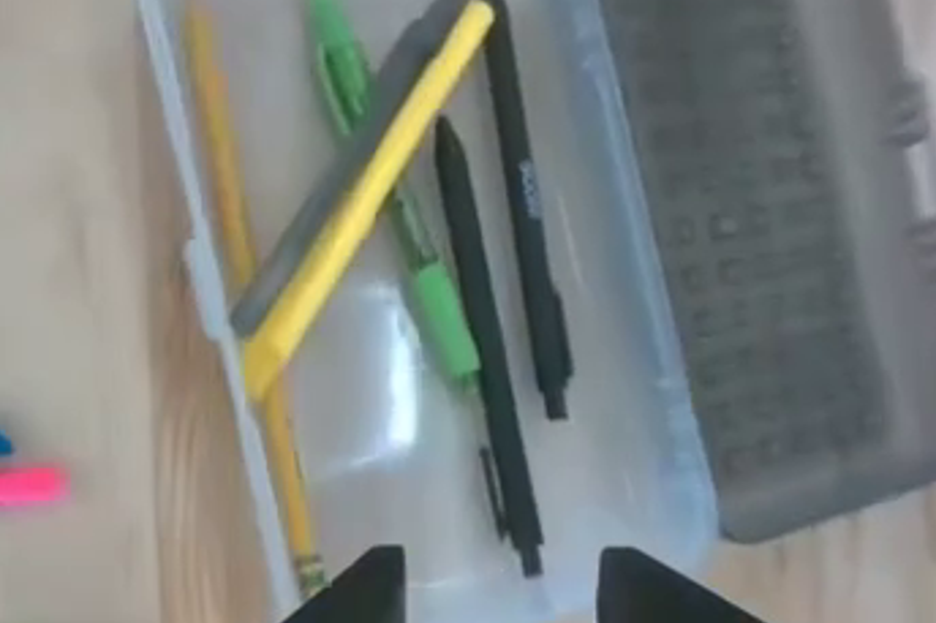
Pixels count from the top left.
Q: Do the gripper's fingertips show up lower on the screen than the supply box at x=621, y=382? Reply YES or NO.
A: YES
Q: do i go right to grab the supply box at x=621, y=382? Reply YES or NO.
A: YES
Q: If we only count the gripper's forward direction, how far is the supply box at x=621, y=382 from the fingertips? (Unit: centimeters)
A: Approx. 17.9 cm
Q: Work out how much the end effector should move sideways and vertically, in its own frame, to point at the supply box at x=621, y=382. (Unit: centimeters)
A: Right 5.4 cm, down 3.0 cm
